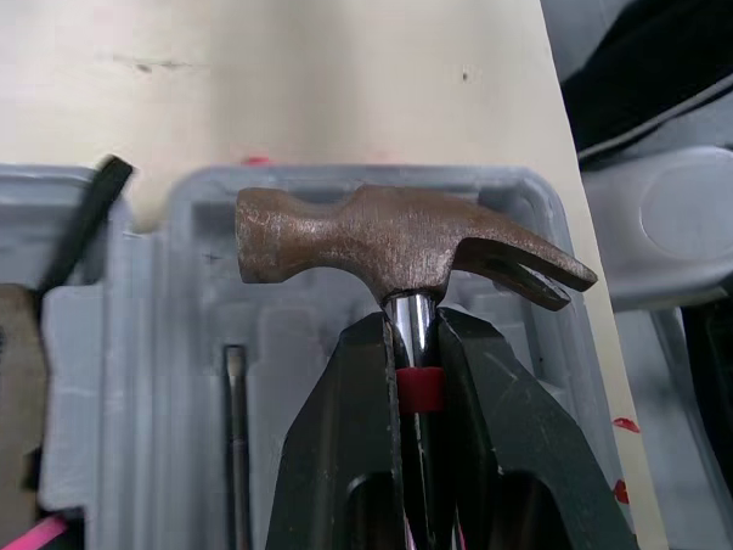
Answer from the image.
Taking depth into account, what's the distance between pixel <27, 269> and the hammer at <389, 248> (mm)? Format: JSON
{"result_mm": 95}
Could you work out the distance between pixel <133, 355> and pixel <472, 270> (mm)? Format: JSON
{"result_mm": 83}
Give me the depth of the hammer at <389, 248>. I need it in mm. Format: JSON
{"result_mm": 96}
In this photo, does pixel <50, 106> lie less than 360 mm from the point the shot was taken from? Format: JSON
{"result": true}
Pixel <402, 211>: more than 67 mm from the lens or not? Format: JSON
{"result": true}
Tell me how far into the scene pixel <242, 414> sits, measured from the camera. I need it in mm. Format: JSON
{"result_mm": 118}
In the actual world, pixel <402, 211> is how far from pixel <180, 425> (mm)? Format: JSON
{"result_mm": 72}
